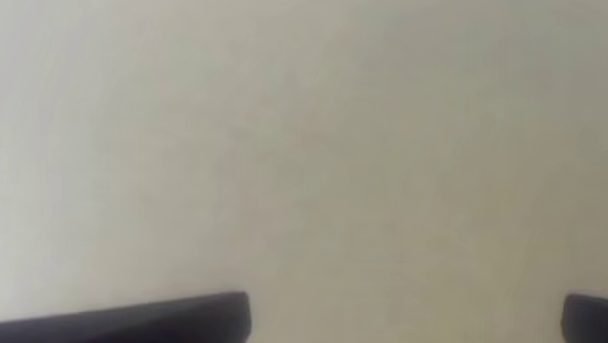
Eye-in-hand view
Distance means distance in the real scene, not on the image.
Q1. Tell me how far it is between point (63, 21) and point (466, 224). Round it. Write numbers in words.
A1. Thirty-four centimetres

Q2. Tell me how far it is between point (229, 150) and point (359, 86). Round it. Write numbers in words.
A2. Nine centimetres

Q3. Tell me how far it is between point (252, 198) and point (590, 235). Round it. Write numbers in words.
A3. Nineteen centimetres

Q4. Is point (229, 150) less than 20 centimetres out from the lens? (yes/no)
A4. No

